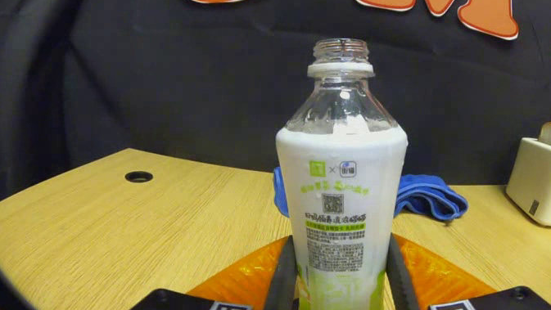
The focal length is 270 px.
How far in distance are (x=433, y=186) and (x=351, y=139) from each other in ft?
1.105

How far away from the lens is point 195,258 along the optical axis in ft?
0.844

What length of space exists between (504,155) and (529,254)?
0.323 meters

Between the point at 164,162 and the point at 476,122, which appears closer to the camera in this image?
the point at 476,122

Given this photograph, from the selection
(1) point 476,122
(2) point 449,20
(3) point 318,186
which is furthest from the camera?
(1) point 476,122

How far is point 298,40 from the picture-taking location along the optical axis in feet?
1.344

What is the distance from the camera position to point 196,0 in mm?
415

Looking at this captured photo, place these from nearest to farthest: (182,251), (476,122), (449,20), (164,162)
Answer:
(182,251)
(449,20)
(476,122)
(164,162)

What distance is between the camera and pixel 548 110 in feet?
1.137

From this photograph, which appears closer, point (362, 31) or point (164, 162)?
point (362, 31)

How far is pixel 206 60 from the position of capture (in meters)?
0.457

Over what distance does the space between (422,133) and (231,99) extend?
0.377 metres

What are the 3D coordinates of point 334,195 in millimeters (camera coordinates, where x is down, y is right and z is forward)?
(16, 20, 88)

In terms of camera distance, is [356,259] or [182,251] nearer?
[356,259]

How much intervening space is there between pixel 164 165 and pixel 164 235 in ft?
0.858

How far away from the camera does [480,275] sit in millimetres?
195

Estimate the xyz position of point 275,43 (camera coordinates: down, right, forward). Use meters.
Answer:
(-0.218, -0.008, 0.420)

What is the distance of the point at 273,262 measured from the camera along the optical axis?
0.110 m

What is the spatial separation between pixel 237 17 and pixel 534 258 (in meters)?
0.655

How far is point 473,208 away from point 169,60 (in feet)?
2.220

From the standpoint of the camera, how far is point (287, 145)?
9.4 cm

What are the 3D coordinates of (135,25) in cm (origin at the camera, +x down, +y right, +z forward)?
(-30.1, -33.7, 45.9)

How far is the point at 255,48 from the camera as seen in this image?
0.430 metres
